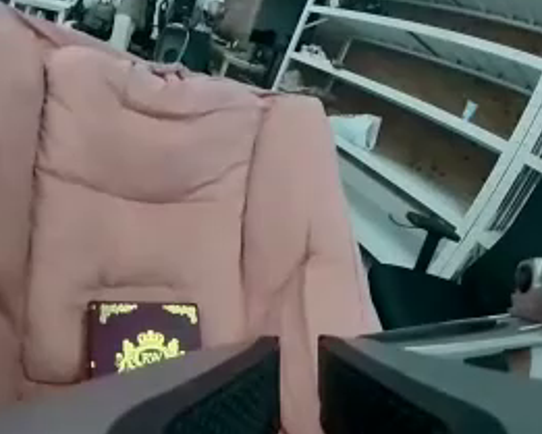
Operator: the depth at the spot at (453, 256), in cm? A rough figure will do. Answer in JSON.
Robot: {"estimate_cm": 146}
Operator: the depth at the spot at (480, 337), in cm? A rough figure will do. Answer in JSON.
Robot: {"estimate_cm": 13}
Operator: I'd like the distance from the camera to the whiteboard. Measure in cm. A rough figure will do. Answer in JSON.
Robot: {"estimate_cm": null}
